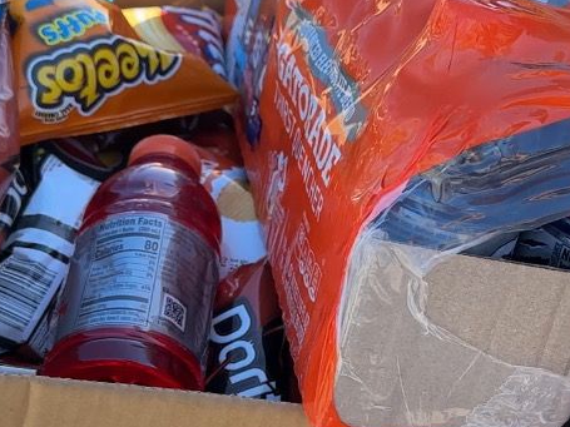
the red drink bottle physical width: 0.075 m.
proximity winner the orange snack bag near (90, 58) vs the red drink bottle: The red drink bottle.
